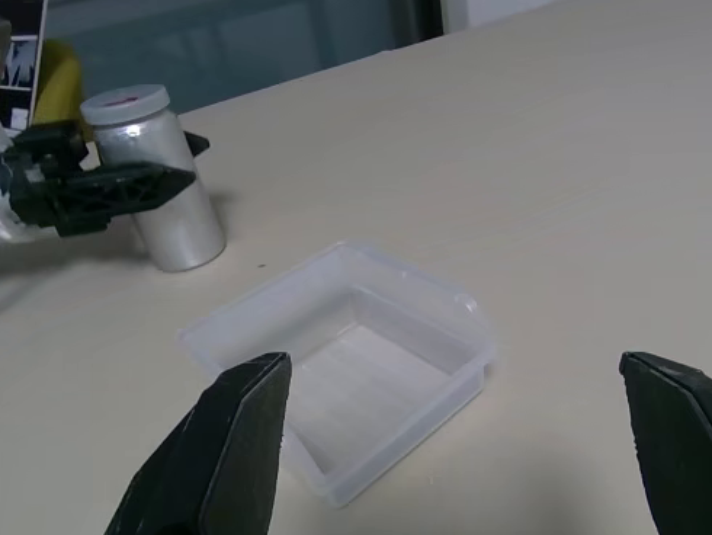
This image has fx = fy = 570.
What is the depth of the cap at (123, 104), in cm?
33.0
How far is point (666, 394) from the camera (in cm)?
10.4
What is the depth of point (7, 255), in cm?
47.8
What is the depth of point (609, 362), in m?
0.251
